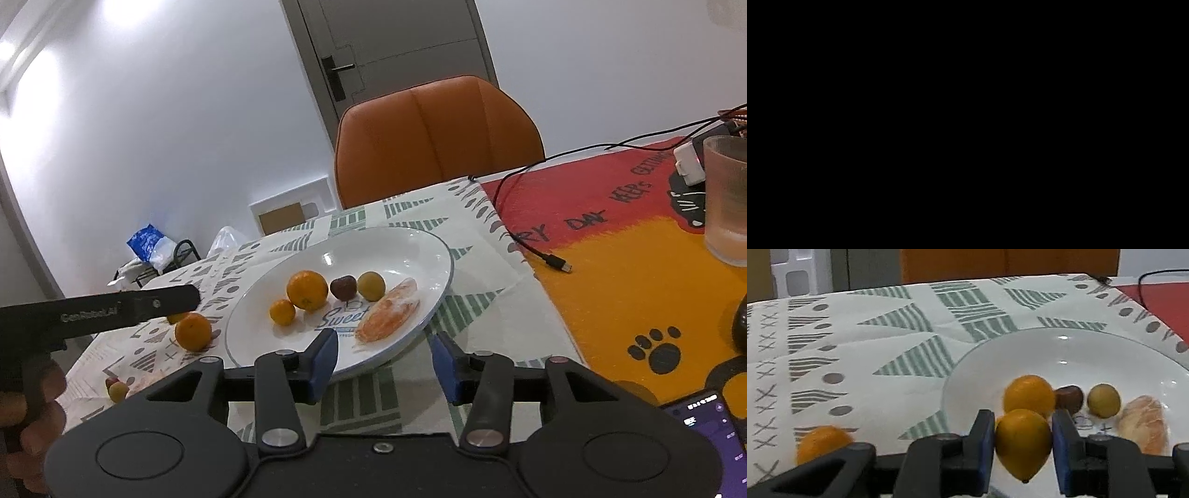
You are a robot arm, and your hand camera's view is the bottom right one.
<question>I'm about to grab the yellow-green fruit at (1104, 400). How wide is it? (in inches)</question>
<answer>1 inch</answer>
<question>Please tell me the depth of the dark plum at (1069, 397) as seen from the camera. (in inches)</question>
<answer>12 inches</answer>
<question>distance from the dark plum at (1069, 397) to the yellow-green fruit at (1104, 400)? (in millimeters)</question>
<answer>28 millimeters</answer>
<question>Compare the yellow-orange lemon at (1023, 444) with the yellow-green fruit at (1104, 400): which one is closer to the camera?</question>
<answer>The yellow-orange lemon</answer>
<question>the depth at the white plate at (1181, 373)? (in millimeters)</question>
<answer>318 millimeters</answer>
